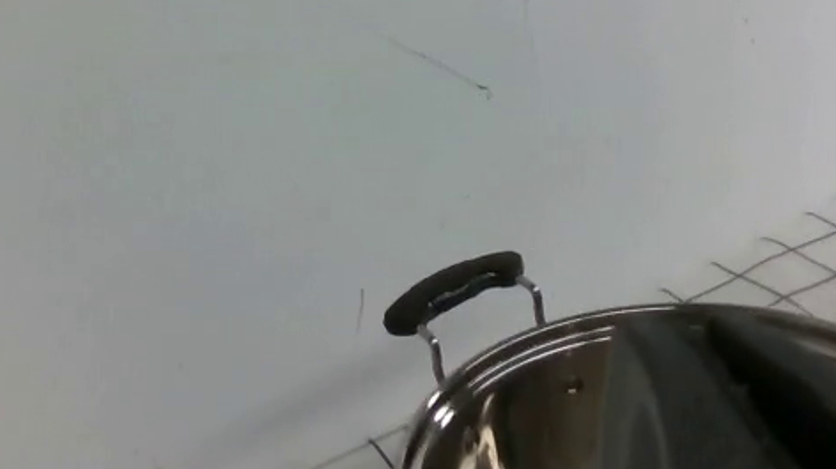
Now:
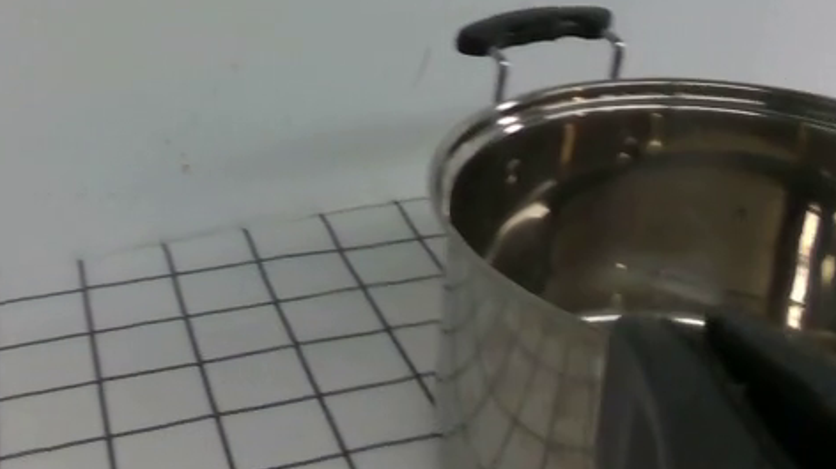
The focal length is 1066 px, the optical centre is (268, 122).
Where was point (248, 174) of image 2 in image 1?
[222, 457]
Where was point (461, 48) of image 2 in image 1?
[392, 330]
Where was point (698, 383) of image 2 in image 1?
on the gripper
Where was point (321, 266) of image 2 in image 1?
out of view
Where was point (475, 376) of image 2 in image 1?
out of view
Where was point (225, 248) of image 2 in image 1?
out of view
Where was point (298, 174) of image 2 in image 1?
[270, 441]
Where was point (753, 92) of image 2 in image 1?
[665, 316]
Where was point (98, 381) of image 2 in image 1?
out of view
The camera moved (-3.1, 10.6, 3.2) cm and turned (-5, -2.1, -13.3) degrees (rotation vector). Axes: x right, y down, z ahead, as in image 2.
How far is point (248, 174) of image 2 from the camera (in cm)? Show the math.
Match in image 1: (222, 457)
Lens distortion: small
Corrected for the turn = (222, 457) rotated by (5, 2.1, 13.3) degrees = (198, 343)
Shift in y = 343 - 174 = 169 px
Pixels from centre = 343 - 122 = 221 px
Depth = (focal length * move down - pixels from centre * move ahead) / shift = (1066 * 10.6 - 221 * 3.2) / 169 = (11299.6 - 707.2) / 169 = 10592.4 / 169 = 62.7 cm
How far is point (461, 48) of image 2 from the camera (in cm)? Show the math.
Match in image 1: (392, 330)
Lens distortion: small
Corrected for the turn = (392, 330) rotated by (5, 2.1, 13.3) degrees = (389, 263)
Shift in y = 263 - 48 = 215 px
Pixels from centre = 263 - 122 = 141 px
Depth = (focal length * move down - pixels from centre * move ahead) / shift = (1066 * 10.6 - 141 * 3.2) / 215 = (11299.6 - 451.2) / 215 = 10848.4 / 215 = 50.5 cm
